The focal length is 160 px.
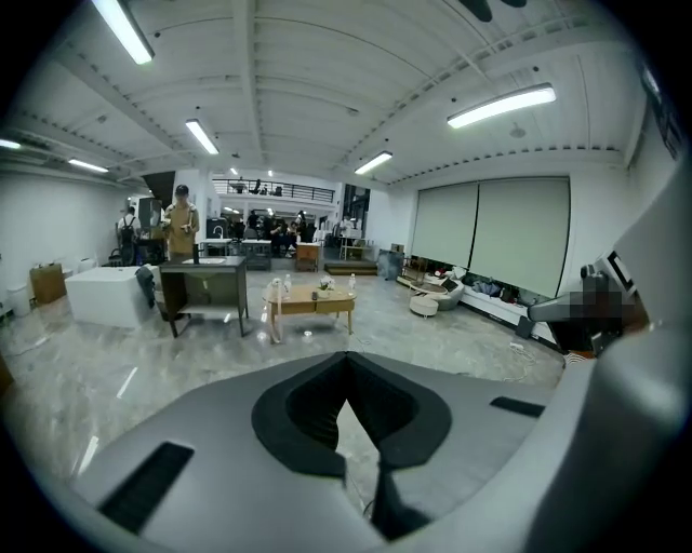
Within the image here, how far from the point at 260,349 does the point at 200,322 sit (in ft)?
3.095

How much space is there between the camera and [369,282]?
4.016 m

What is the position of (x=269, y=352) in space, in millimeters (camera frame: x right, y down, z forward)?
(-686, 722, 1344)

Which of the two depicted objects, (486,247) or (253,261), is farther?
(253,261)

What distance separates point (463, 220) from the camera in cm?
299.5

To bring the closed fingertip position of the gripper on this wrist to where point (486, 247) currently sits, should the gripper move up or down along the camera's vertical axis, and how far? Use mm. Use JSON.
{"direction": "up", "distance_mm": 576}

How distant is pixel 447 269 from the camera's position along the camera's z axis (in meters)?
3.538

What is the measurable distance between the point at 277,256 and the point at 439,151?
4607mm

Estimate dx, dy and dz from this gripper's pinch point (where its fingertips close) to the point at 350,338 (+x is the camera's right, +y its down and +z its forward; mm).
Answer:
(63, 654, 1611)

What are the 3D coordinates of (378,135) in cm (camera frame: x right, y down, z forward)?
(56.7, -228.4, 217.5)

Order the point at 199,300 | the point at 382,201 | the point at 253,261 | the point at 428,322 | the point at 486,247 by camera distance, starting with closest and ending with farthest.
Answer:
the point at 199,300
the point at 428,322
the point at 486,247
the point at 253,261
the point at 382,201

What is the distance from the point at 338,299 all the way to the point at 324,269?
3271mm

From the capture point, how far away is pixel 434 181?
11.197 feet

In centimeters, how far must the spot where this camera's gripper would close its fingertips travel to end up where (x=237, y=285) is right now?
158.9

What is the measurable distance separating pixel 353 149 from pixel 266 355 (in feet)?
12.549

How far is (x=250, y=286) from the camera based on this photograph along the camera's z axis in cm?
285.7

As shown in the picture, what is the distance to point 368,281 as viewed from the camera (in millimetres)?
4066

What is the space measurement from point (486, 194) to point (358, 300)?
130.18 inches

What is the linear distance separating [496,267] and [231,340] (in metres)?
4.233

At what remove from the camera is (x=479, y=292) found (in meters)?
2.566

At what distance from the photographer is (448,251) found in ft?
11.136

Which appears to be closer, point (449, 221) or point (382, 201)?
point (449, 221)

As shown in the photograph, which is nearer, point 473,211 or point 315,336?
point 315,336

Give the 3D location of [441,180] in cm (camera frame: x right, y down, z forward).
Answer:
(229.4, -221.3, 321.6)

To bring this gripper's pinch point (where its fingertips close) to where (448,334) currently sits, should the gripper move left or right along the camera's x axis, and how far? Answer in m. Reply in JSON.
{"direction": "right", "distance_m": 1.366}

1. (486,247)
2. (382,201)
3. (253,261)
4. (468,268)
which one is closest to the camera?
(486,247)

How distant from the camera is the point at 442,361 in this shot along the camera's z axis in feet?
4.575
